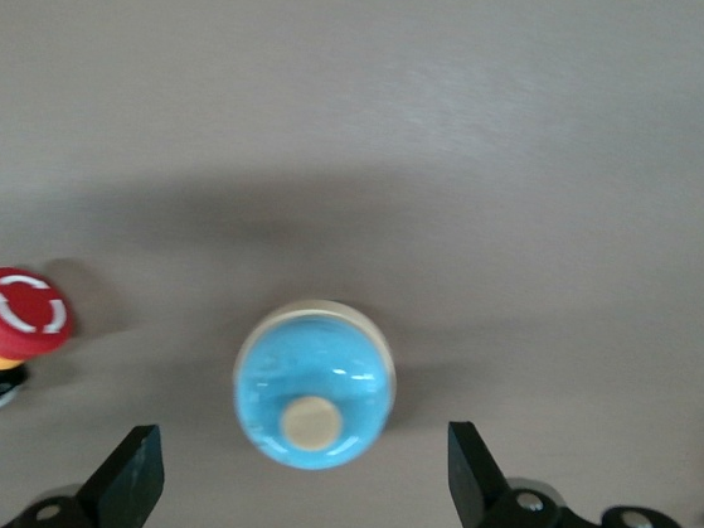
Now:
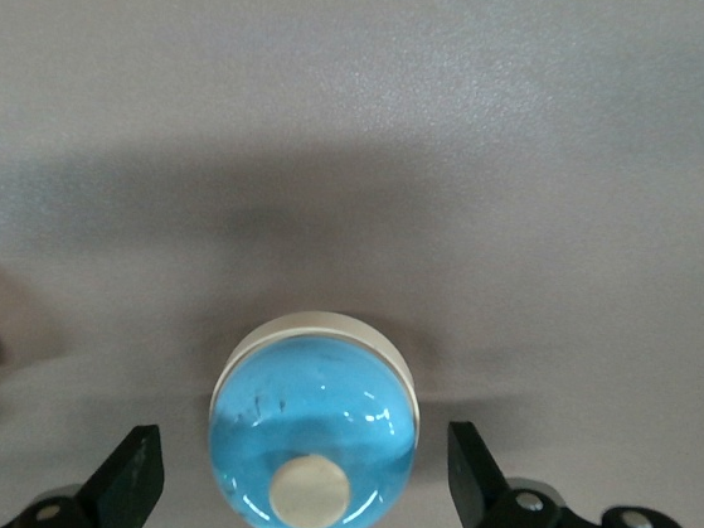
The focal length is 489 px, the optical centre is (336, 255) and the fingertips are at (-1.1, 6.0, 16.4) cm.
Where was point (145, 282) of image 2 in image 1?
[191, 275]
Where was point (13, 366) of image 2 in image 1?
[89, 337]
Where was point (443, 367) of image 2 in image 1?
[418, 340]
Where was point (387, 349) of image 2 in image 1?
[371, 327]
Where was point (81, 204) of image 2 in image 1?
[144, 216]
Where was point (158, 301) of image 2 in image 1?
[200, 290]
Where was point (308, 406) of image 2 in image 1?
[310, 364]
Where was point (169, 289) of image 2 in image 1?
[208, 280]
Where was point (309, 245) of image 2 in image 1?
[313, 249]
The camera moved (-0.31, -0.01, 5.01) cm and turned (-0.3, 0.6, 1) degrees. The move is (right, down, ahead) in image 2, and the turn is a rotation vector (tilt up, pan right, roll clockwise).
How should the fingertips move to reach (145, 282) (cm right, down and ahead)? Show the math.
In image 1: (191, 275)
Lens distortion: small
Corrected for the turn = (191, 275) rotated by (0.3, -0.6, -1) degrees = (186, 275)
Disparity in x = 186 - 145 = 41 px
Pixels from centre = 186 - 336 = -150 px
Depth = (focal length * move right - pixels from centre * move ahead) / disparity = (489 * (-0.31) - (-150) * 5.01) / 41 = (-151.59 - (-751.5)) / 41 = 599.91 / 41 = 14.6 cm
Right of the camera = (x - centre x) * depth / focal length = (145 - 336) * 14.6 / 489 = -5.7 cm
Down from the camera = (y - centre y) * depth / focal length = (282 - 255) * 14.6 / 489 = 0.8 cm
Offset = (right, down, depth) - fingertips = (-5.7, 0.8, 14.6) - (-1.1, 6.0, 16.4) = (-4.6, -5.2, -1.8) cm
Between the fingers? no
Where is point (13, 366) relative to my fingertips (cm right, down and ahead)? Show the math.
In image 1: (89, 337)
Lens distortion: small
Corrected for the turn = (89, 337) rotated by (0.3, -0.6, -1) degrees = (84, 339)
Disparity in x = 84 - 13 = 71 px
Pixels from centre = 84 - 336 = -252 px
Depth = (focal length * move right - pixels from centre * move ahead) / disparity = (489 * (-0.31) - (-252) * 5.01) / 71 = (-151.59 - (-1262.52)) / 71 = 1110.93 / 71 = 15.6 cm
Right of the camera ≈ -10.5 cm
Down from the camera ≈ 3.6 cm
Offset = (right, down, depth) - fingertips = (-10.5, 3.6, 15.6) - (-1.1, 6.0, 16.4) = (-9.4, -2.4, -0.8) cm
Between the fingers? no
